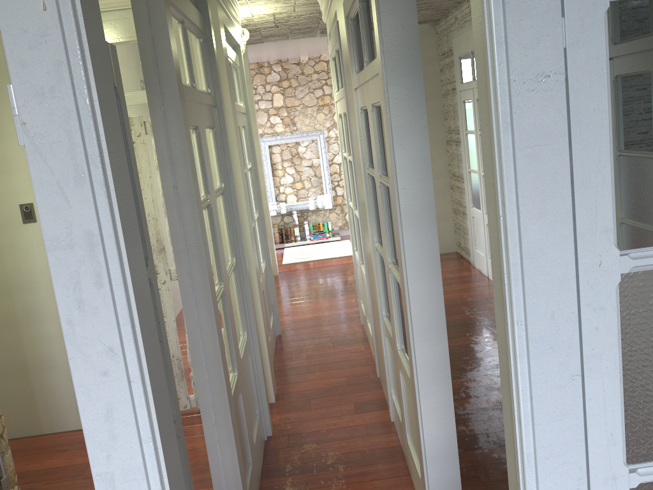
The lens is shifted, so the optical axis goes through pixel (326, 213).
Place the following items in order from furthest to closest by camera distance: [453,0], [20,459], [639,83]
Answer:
1. [453,0]
2. [20,459]
3. [639,83]

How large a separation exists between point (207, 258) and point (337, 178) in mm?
7267

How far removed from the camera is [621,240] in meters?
1.03

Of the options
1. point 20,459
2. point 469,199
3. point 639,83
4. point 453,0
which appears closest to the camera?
point 639,83

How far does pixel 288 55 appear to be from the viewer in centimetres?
865

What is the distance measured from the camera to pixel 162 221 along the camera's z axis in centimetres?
624

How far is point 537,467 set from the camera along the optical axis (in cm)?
106

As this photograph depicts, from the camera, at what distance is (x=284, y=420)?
12.4 ft

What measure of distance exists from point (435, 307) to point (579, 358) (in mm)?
1235

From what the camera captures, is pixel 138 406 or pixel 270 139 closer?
pixel 138 406

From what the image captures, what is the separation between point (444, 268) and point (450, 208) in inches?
39.9

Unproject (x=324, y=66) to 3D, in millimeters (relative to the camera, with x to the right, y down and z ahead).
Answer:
(-36, -2386, 9147)

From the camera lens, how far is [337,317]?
5.63 metres

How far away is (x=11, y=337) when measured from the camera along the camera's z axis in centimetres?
388

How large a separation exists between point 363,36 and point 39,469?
3.27 meters

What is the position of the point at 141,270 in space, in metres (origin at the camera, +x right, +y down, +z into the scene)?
(-0.35, 0.11, 1.07)

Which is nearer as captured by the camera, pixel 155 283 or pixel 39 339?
pixel 155 283

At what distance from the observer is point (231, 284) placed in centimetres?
344

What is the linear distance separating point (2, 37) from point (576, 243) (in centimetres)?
103

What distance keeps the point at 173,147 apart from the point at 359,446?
7.21 ft

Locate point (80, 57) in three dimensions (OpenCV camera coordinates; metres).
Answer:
(-0.40, -0.26, 0.93)

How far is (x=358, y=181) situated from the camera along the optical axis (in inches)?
151

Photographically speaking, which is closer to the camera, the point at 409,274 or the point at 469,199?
the point at 409,274
